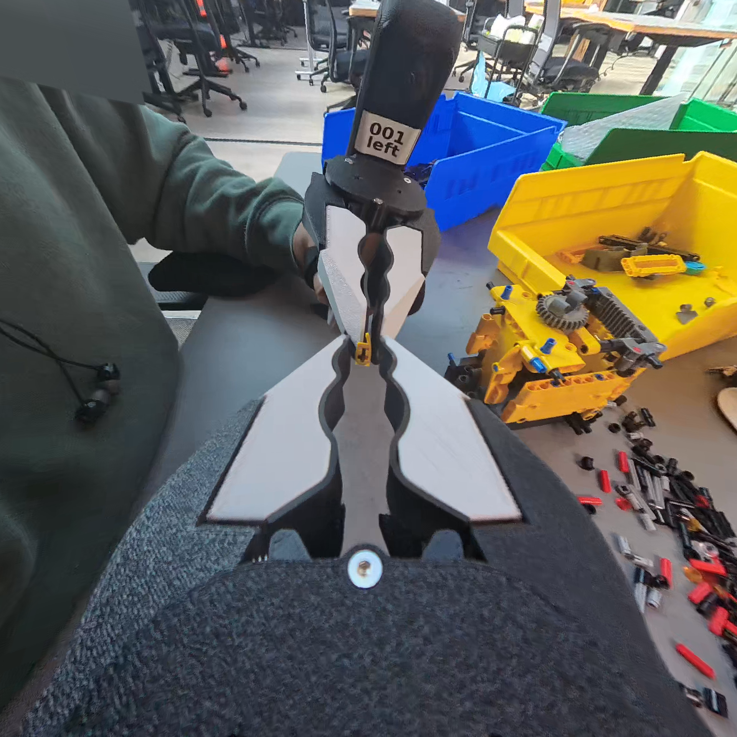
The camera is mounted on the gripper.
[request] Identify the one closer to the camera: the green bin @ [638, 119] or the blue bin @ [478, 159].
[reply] the blue bin
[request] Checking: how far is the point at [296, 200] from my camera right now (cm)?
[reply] 29.7 cm
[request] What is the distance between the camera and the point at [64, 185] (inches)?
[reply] 8.0 in
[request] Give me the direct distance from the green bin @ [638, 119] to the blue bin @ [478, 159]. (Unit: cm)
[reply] 27.0 cm
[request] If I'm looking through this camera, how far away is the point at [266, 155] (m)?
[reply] 2.412 m
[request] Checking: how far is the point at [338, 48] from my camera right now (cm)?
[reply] 266.1 cm
